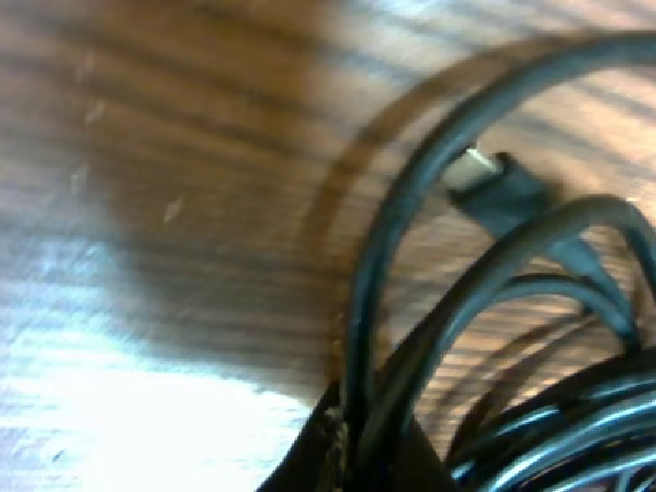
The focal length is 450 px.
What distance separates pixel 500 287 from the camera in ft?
0.279

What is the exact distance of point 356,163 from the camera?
2.85 inches

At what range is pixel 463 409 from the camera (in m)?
0.106

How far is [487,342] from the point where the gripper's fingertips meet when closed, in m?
0.030

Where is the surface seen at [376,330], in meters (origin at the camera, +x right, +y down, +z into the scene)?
(0.010, 0.016, 0.085)

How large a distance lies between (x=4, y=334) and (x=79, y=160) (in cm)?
3.4

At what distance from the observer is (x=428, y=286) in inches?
3.38

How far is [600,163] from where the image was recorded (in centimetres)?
8.0

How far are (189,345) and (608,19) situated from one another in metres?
0.091

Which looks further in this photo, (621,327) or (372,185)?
(621,327)

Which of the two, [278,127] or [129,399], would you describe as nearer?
[278,127]

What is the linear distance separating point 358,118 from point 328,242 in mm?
22

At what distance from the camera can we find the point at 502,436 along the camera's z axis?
96mm

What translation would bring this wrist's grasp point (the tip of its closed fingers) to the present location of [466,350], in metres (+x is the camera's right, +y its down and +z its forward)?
(0.023, -0.010, 0.002)

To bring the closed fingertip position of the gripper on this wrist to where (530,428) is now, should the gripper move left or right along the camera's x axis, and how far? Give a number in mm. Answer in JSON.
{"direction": "right", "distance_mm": 37}

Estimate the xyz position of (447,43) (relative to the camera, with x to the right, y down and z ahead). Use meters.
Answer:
(0.018, -0.031, 0.065)

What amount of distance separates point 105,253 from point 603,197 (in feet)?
0.296

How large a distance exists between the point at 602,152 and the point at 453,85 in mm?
34

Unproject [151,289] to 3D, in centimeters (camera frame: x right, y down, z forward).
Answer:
(-2.9, 0.7, 7.7)

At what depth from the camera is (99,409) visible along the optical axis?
0.288 ft

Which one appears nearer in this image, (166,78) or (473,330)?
(166,78)

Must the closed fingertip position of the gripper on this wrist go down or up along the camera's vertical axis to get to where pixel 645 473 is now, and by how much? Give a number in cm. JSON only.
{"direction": "down", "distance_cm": 2.7}

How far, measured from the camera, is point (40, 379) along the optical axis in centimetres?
8.2

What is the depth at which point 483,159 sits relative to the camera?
74 millimetres

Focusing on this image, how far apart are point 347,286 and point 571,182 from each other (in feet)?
0.155
